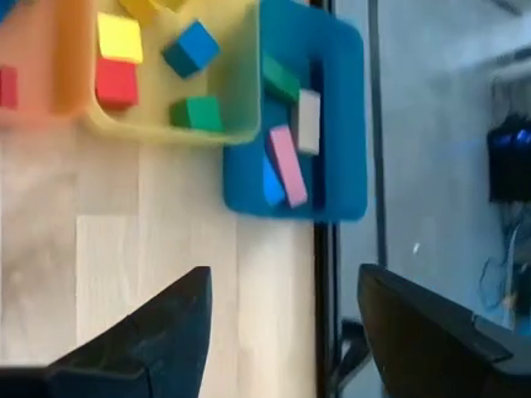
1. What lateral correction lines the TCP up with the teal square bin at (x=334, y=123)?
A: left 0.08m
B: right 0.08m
B: right 0.08m
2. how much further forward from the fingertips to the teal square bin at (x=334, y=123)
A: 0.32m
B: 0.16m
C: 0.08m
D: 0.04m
A: 0.32m
